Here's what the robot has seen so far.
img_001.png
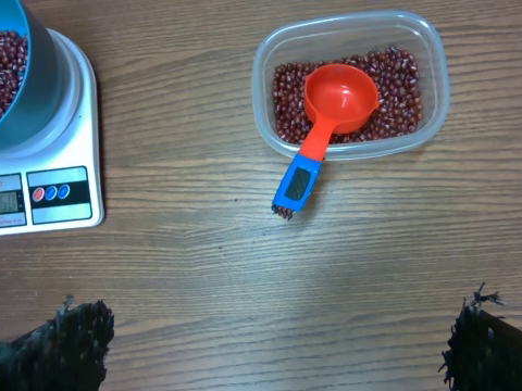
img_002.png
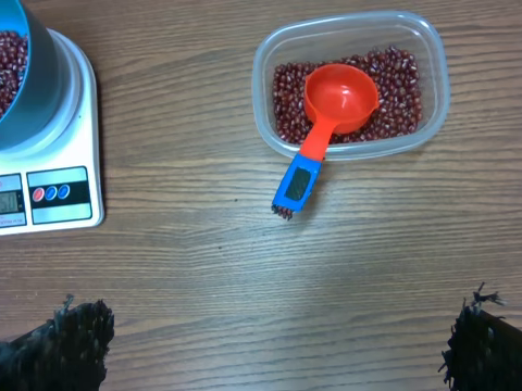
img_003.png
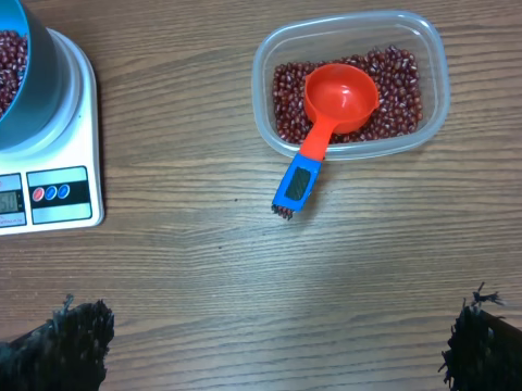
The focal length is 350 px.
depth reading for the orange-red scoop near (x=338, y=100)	32.8 cm.
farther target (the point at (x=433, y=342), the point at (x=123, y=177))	The point at (x=123, y=177).
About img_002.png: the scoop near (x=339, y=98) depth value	32.8 cm.
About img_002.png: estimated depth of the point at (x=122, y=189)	39.0 cm.
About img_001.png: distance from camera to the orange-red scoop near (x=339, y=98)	32.8 cm.
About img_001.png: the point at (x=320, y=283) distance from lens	34.6 cm.
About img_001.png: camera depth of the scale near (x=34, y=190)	38.4 cm.
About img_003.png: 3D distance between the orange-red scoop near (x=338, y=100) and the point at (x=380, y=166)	7.9 cm.
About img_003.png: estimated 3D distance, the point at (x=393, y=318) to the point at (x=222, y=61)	31.7 cm.
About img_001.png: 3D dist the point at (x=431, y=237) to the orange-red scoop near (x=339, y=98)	16.1 cm.
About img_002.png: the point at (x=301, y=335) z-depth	34.5 cm.
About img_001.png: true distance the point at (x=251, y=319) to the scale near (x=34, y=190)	26.4 cm.
